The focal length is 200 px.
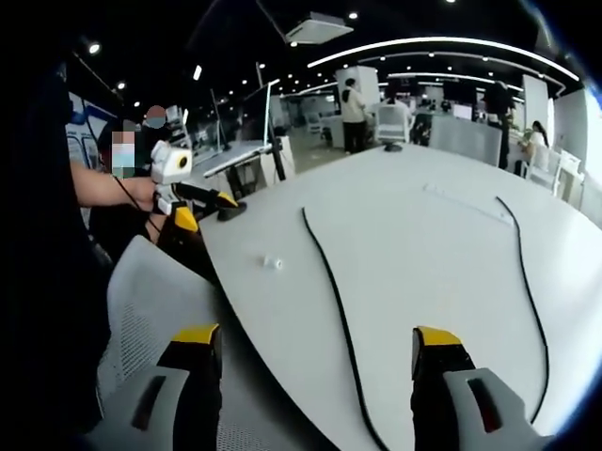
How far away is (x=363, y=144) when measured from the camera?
3380 millimetres

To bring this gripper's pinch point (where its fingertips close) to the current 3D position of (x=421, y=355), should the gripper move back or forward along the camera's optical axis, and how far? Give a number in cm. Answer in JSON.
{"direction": "back", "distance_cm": 5.8}

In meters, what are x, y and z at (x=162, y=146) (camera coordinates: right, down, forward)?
(-0.266, -0.158, 0.261)

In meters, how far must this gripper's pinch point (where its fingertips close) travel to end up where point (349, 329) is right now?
0.135

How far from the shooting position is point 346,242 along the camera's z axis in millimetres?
383

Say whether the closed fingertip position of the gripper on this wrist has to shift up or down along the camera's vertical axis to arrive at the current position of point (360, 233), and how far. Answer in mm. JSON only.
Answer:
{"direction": "up", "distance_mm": 62}

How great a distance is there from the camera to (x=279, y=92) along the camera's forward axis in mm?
4230

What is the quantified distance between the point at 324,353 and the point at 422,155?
3.158 ft

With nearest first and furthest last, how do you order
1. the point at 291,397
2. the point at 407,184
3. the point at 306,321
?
the point at 291,397, the point at 306,321, the point at 407,184

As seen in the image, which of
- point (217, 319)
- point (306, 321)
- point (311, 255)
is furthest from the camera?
point (311, 255)

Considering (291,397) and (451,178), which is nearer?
(291,397)

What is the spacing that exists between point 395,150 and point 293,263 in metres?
0.857

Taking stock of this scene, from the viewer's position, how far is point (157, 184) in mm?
279

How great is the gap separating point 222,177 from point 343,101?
2728mm

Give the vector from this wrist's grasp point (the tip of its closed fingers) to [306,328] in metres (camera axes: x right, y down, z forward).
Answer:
(-0.009, 0.067, 0.123)

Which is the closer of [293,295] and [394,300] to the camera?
[394,300]

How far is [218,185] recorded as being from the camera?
1.646 metres

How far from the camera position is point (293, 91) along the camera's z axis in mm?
4366

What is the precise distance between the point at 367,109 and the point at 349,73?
6.398ft

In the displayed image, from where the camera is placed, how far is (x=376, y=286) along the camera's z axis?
285 millimetres

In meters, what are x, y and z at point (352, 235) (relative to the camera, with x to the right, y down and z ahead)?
(0.086, 0.004, 0.399)

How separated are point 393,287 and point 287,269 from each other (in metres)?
0.184

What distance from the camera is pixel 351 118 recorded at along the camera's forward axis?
3166mm

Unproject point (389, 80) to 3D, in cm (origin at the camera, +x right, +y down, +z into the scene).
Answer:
(139.3, -267.0, 249.6)

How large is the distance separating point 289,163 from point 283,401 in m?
2.215

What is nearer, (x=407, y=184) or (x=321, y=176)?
(x=407, y=184)

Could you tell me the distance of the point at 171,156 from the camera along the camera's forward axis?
269 mm
